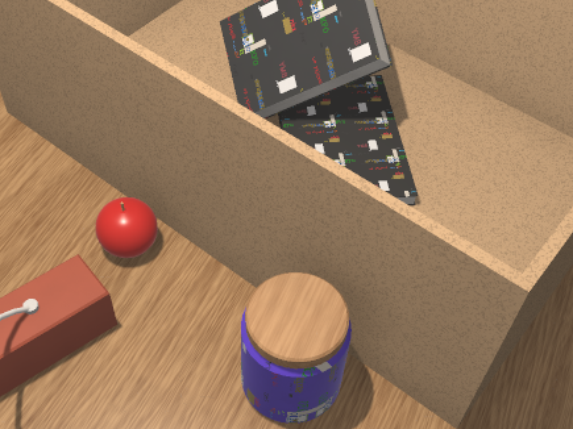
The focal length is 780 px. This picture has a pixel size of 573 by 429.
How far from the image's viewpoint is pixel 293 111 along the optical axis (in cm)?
89.1

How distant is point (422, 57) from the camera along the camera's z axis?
3.203 ft

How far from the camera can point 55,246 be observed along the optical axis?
0.78 metres

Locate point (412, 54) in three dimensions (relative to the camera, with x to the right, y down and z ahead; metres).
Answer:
(0.158, -0.200, 0.983)

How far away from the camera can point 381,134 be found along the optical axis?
2.865 feet

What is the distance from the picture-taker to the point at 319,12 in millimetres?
829

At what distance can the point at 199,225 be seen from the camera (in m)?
0.76

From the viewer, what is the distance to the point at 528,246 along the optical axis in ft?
2.64

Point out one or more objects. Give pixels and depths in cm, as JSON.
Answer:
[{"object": "jar", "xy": [294, 346], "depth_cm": 59.8}, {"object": "book", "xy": [306, 40], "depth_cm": 83.6}]

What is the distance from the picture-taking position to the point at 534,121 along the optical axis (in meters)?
0.92

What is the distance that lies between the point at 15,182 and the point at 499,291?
538 millimetres

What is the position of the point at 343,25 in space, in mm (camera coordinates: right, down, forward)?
(59, -196, 814)
